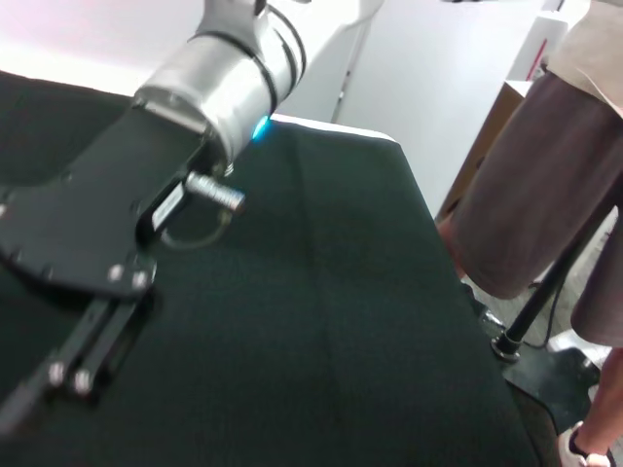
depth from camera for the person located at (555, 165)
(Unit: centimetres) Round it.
85 cm.
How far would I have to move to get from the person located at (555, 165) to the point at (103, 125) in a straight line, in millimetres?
607 mm.
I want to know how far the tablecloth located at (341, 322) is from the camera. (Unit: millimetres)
512 mm.
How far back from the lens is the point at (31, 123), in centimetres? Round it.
63 cm.
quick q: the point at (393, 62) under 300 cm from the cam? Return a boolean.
True
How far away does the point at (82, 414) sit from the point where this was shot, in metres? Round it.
0.39 m.
